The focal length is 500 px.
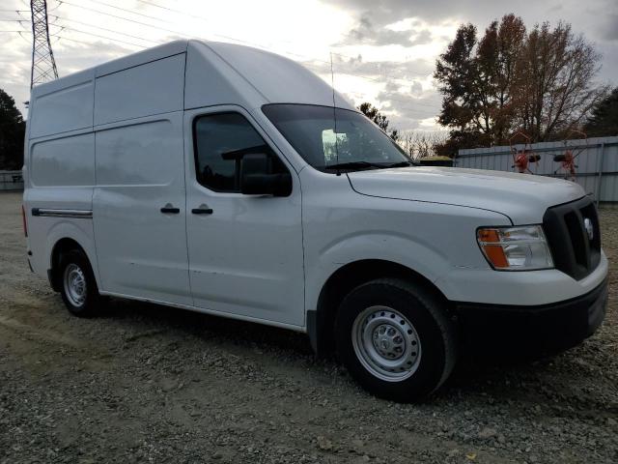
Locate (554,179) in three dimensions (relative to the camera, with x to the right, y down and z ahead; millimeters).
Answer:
(1800, -385, 3680)

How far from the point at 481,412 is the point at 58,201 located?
4.93m

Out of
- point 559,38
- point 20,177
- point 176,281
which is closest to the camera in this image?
point 176,281

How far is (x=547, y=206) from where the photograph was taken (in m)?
2.95

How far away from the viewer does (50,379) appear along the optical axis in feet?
13.0

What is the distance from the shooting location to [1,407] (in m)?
3.48

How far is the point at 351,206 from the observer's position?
3322mm

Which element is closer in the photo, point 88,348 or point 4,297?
point 88,348

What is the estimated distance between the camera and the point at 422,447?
2.84 metres

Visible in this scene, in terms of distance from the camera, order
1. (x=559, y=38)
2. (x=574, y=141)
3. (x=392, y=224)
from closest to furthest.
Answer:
(x=392, y=224) → (x=574, y=141) → (x=559, y=38)

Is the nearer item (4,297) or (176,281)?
(176,281)

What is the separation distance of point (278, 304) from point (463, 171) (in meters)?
1.69

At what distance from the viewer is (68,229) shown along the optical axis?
5633 millimetres

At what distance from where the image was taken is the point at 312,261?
11.6ft

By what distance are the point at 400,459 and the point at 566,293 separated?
1.33 m

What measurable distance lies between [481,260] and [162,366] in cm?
274

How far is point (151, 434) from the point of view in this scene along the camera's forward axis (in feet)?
10.1

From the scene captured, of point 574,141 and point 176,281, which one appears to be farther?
point 574,141

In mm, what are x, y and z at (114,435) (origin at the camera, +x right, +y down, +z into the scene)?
(-1196, 1249, 3088)

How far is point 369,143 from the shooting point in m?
4.29

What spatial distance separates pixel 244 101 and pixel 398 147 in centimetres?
153

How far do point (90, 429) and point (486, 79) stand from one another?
39.8m

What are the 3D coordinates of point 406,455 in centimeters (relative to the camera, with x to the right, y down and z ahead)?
(53, 123, 277)
